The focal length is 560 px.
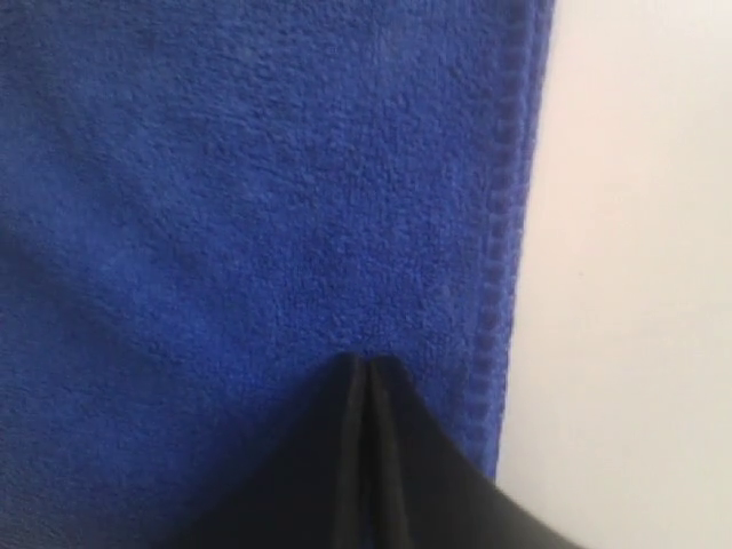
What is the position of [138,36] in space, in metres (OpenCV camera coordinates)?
(-0.049, -0.047, 0.123)

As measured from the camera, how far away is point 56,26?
4.84 inches

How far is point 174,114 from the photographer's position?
12.4 centimetres

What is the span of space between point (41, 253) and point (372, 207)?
0.248 ft

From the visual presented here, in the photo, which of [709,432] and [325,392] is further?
[709,432]

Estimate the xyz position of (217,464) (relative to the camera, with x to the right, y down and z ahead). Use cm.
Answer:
(-3.5, 5.0, 13.3)

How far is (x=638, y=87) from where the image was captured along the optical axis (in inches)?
4.74

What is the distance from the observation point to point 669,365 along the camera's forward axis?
0.416ft

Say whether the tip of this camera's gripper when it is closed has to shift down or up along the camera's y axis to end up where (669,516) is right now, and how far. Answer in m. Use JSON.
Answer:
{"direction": "down", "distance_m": 0.029}

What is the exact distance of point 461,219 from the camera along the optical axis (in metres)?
0.123

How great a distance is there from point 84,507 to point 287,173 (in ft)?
0.304

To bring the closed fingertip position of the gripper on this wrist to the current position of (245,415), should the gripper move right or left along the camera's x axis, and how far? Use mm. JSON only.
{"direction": "left", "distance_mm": 27}

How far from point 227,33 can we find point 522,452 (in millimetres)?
114

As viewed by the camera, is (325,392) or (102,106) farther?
(102,106)

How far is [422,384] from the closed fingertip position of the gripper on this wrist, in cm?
1.6

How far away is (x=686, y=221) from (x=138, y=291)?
0.122 metres

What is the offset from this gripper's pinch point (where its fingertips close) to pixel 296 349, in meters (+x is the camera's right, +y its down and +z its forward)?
(-0.015, -0.009, 0.009)

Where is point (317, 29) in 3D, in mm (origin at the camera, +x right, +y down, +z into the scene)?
(-10, -47, 120)

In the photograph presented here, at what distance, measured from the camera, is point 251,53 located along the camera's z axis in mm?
122

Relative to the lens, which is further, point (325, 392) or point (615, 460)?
point (615, 460)

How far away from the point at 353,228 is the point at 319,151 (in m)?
0.018

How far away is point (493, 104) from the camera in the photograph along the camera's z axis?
119 millimetres

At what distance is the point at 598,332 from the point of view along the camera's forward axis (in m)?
0.127

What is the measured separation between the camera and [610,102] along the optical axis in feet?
0.397

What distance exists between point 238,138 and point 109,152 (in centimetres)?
2.9
